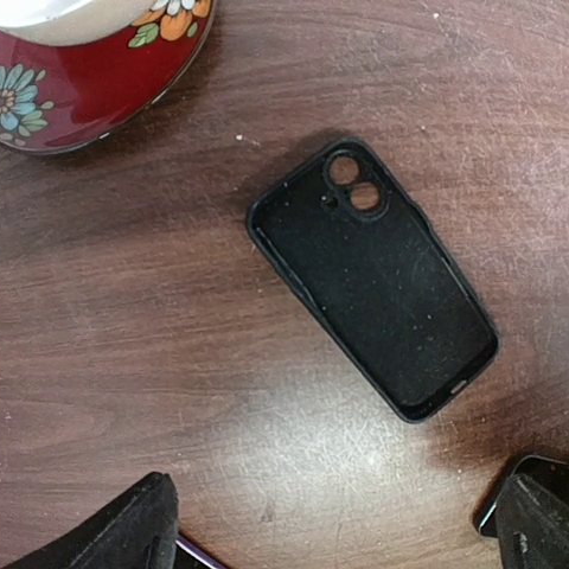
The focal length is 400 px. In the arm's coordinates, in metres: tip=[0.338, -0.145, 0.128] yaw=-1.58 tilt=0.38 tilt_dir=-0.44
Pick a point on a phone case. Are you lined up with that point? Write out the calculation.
Phone case: pixel (369, 269)
Going straight down, the gripper lands at: (300, 378)
Error right in the image ≈ 0.036 m
Error up in the image ≈ 0.058 m
Image right, in the arm's axes = (cos(yaw), sin(yaw)) = (cos(-1.58), sin(-1.58)) = (-0.009, -1.000)
Image up, in the arm's axes = (-sin(yaw), cos(yaw)) = (1.000, -0.009)
Move = error right × image right + error up × image up = 0.036 × (-0.009, -1.000) + 0.058 × (1.000, -0.009) = (0.058, -0.037) m
Target = tip + move = (0.338, -0.145) + (0.058, -0.037) = (0.396, -0.182) m
Distance to move = √(0.058² + (-0.037)²) = 0.069 m
Lined up (within 0.02 m)? 0.069 ≥ 0.02, so no
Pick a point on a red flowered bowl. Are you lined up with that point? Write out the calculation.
Red flowered bowl: pixel (43, 100)
Going straight down, the gripper lands at: (300, 378)
Error right in the image ≈ -0.145 m
Error up in the image ≈ 0.154 m
Image right, in the arm's axes = (cos(yaw), sin(yaw)) = (cos(-1.58), sin(-1.58)) = (-0.009, -1.000)
Image up, in the arm's axes = (-sin(yaw), cos(yaw)) = (1.000, -0.009)
Move = error right × image right + error up × image up = -0.145 × (-0.009, -1.000) + 0.154 × (1.000, -0.009) = (0.155, 0.144) m
Target = tip + move = (0.338, -0.145) + (0.155, 0.144) = (0.493, -0.001) m
Distance to move = √(0.155² + 0.144²) = 0.212 m
Lined up (within 0.02 m)? 0.212 ≥ 0.02, so no
